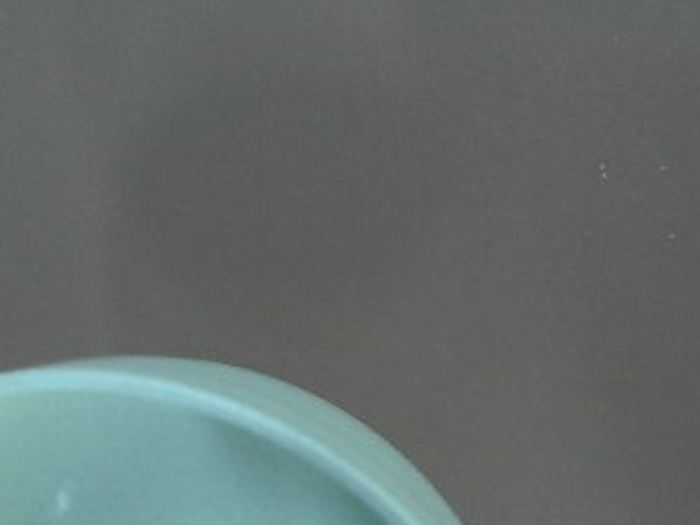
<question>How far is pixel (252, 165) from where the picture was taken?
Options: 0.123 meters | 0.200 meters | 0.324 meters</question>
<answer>0.324 meters</answer>
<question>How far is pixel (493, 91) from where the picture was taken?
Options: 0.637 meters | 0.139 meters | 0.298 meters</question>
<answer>0.298 meters</answer>
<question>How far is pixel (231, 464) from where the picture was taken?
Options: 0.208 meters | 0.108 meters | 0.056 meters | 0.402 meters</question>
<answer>0.208 meters</answer>
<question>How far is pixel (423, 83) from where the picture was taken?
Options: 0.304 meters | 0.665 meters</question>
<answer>0.304 meters</answer>
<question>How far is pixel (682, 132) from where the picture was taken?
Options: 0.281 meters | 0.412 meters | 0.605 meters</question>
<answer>0.281 meters</answer>
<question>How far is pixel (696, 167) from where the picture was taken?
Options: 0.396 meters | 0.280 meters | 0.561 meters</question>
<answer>0.280 meters</answer>
